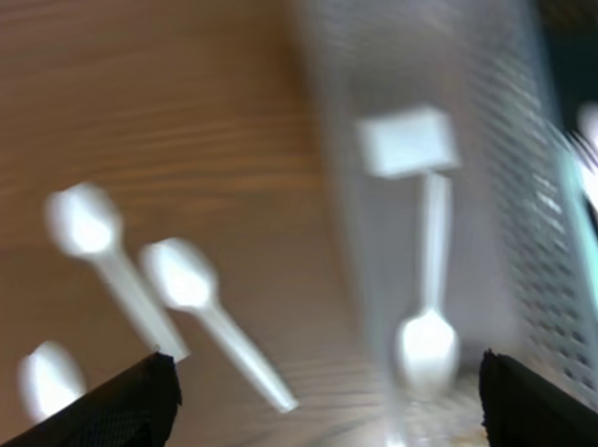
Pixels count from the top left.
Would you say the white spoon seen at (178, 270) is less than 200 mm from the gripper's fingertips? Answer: No.
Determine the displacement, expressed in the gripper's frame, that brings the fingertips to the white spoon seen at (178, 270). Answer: Left 116 mm, down 110 mm and forward 220 mm.
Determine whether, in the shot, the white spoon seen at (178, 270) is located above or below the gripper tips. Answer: Above.
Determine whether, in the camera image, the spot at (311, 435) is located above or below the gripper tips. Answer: Below.
